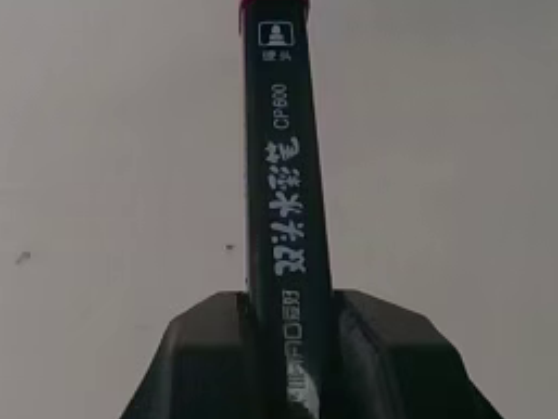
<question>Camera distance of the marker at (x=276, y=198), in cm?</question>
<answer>approx. 9.9 cm</answer>
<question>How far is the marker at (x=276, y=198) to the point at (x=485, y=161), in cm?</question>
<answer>approx. 14.8 cm</answer>
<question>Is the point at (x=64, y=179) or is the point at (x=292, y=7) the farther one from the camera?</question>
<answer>the point at (x=64, y=179)</answer>
